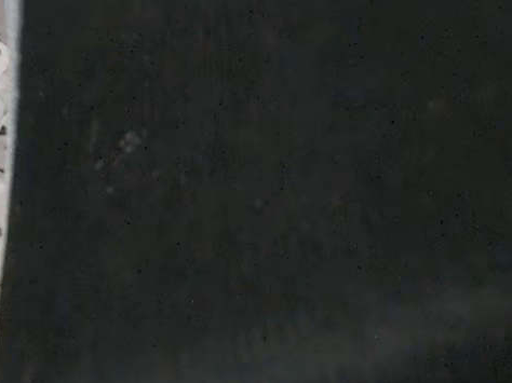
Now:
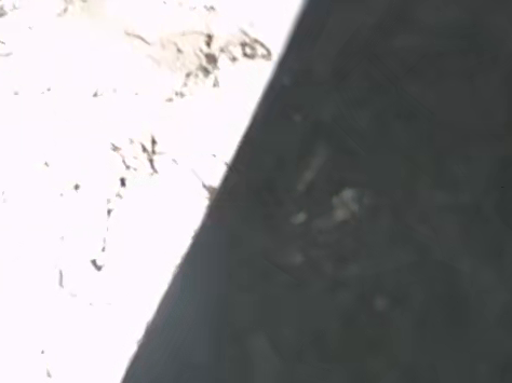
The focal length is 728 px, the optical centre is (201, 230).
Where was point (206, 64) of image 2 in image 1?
out of view
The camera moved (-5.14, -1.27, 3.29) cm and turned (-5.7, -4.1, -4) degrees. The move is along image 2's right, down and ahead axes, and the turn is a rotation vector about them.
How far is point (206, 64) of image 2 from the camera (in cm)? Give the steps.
Match in image 1: out of view, so can't triangulate
Estimated depth ≈ 14.0 cm
